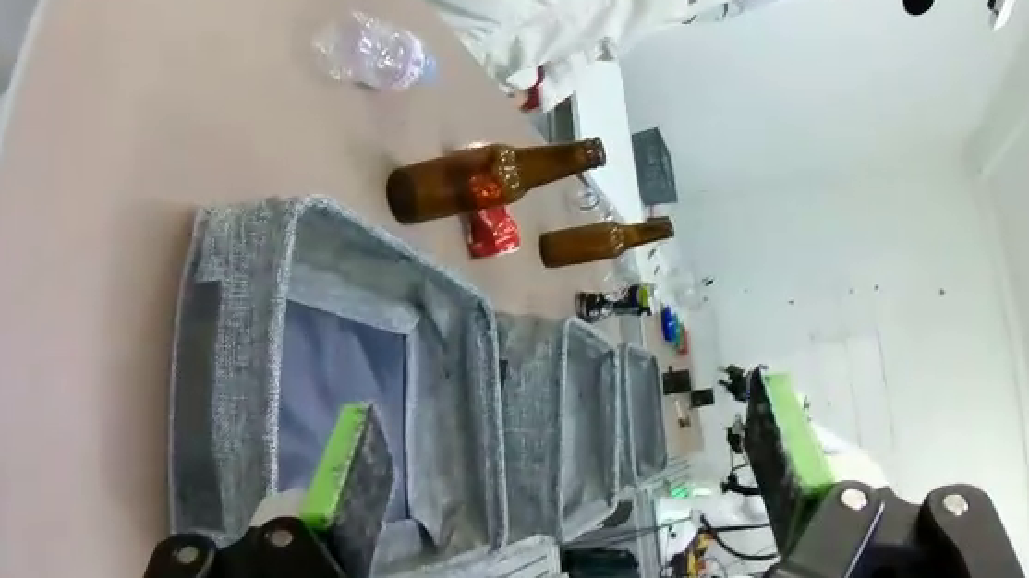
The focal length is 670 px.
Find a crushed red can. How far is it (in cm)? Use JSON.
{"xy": [492, 229], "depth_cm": 71.1}
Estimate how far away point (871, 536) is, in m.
0.084
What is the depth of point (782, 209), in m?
3.444
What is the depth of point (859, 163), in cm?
329.5
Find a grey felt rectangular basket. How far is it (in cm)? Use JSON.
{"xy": [311, 313], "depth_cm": 43.7}
